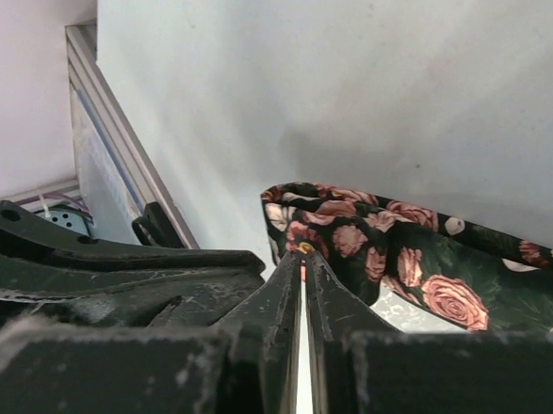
1. How far is the fingertip position from the fabric at (498, 282)?
6.6 centimetres.
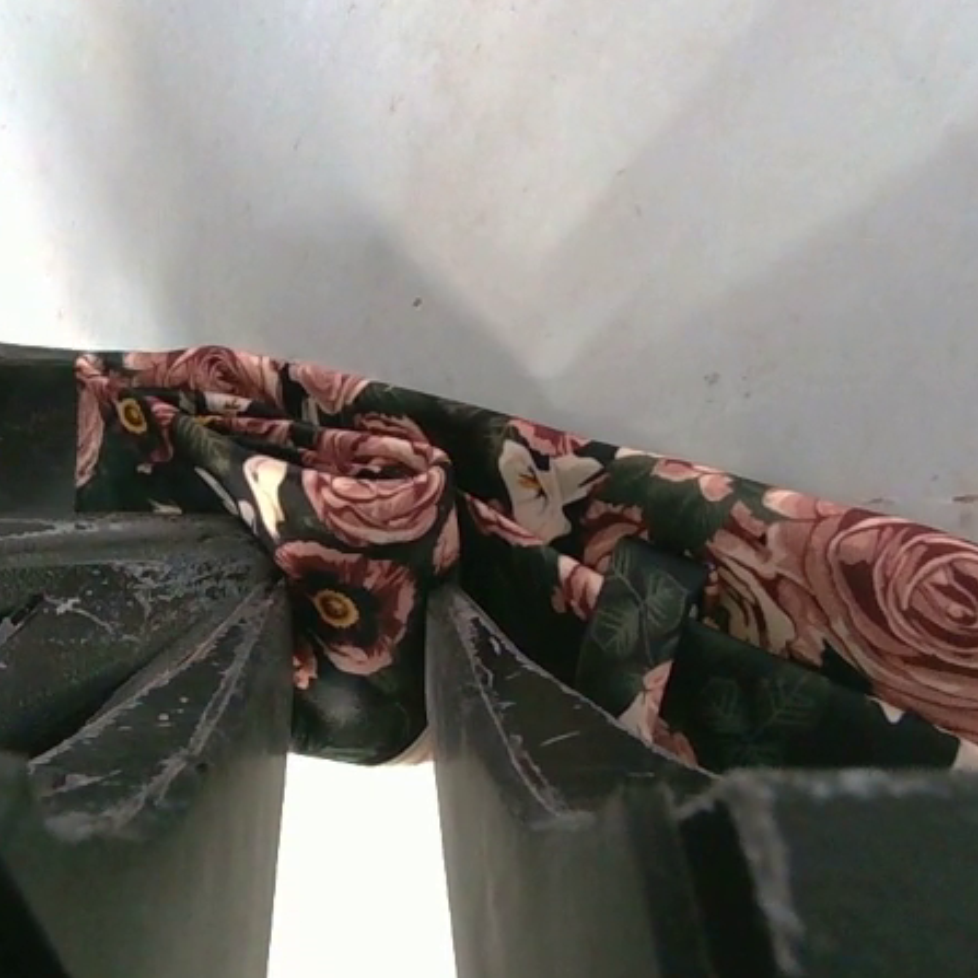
2. How far is the fingertip position from the fabric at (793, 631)?
6.8 centimetres.
